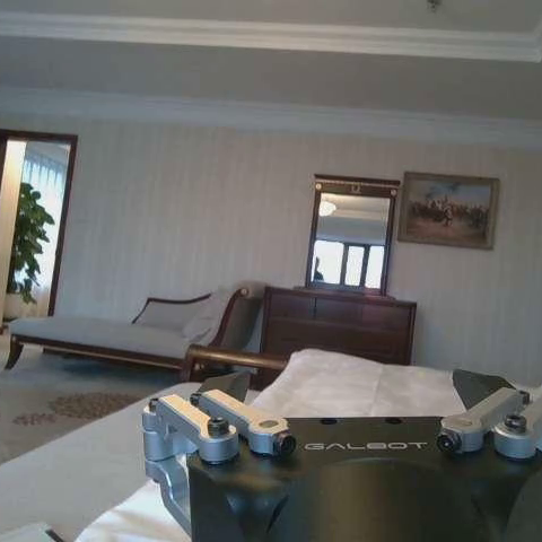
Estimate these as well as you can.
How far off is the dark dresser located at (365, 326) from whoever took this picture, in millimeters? ~3320 mm
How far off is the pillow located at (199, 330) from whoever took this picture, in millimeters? ~3358 mm
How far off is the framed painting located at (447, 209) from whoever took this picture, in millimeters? ~3738 mm
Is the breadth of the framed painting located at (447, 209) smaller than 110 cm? yes
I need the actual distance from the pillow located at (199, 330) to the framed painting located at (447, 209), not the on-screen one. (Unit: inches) ~88 in
